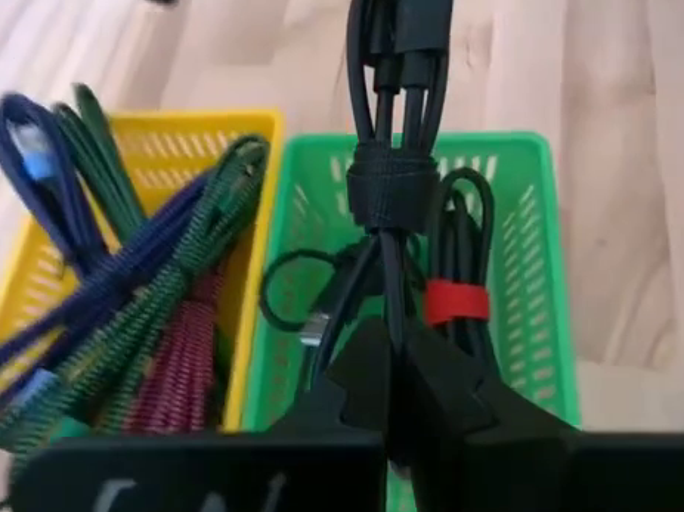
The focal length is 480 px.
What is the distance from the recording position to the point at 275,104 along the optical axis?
297 millimetres

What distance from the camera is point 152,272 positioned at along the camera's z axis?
0.198m

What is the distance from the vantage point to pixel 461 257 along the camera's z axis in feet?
0.668

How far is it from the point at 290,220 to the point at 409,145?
0.117 meters

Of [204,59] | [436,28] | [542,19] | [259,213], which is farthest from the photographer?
[204,59]

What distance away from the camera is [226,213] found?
0.202m

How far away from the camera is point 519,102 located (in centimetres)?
27.5

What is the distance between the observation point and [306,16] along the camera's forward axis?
32.4cm

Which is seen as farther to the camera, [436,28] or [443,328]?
[443,328]

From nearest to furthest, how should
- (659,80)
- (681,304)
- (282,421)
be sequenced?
(282,421) → (681,304) → (659,80)

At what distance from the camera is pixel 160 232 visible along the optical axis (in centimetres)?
20.3

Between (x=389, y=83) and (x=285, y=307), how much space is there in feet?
0.357

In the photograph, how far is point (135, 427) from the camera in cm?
15.9

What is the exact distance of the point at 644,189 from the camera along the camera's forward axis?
0.244 meters

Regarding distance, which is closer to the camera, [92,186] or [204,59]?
[92,186]

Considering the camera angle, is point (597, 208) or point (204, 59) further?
point (204, 59)

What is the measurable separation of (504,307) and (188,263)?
0.457 feet

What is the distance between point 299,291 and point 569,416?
0.104 m

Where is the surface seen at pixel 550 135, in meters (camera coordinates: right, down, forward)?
(0.116, -0.067, 0.264)

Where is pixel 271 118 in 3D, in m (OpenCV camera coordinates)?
(-0.032, -0.062, 0.217)

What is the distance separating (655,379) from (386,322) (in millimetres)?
176

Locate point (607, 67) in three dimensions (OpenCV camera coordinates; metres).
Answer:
(0.157, -0.111, 0.278)

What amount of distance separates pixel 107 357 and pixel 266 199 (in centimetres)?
8.3
